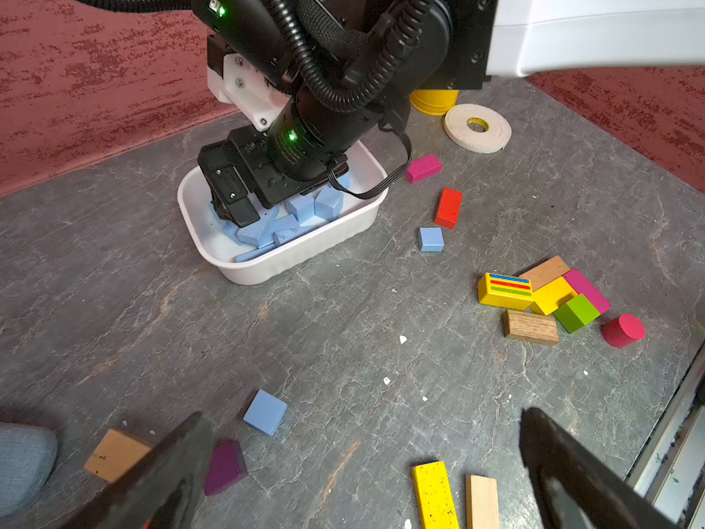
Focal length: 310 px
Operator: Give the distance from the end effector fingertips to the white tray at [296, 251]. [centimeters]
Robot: About 28.4 cm straight-line.
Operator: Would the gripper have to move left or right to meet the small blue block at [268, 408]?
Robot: Left, no doubt.
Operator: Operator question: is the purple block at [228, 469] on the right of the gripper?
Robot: No
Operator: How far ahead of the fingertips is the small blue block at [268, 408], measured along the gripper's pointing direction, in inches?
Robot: 5.7 in.
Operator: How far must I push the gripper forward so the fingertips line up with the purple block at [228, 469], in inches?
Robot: Around 3.7 in to go.
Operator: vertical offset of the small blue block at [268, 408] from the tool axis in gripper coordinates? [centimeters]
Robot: You'd move 18.0 cm down.
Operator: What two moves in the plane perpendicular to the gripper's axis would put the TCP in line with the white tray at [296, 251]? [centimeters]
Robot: Move 8.0 cm left and 8.0 cm down.
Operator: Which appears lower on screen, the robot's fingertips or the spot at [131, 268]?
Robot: In the picture, the robot's fingertips appear lower than the spot at [131, 268].
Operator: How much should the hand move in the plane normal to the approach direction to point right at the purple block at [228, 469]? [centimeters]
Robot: It's 11.6 cm left and 18.9 cm down.
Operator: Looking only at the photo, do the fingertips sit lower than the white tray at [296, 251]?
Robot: Yes.
